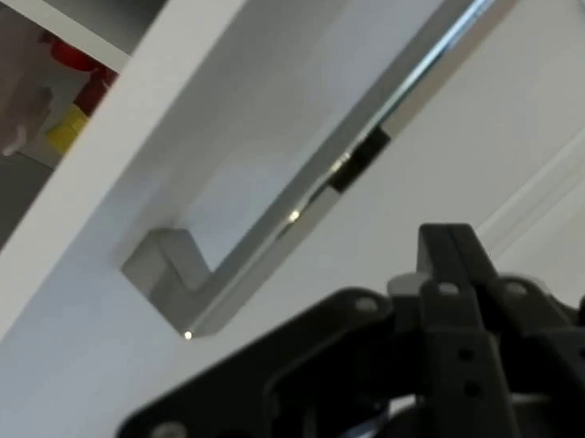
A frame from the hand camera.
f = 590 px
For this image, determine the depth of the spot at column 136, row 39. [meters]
0.415

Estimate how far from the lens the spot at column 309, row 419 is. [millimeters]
109

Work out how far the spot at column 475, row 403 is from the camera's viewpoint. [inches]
3.3

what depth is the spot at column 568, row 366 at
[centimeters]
9.2

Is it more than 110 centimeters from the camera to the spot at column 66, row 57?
nope

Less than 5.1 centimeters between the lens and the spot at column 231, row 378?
nope

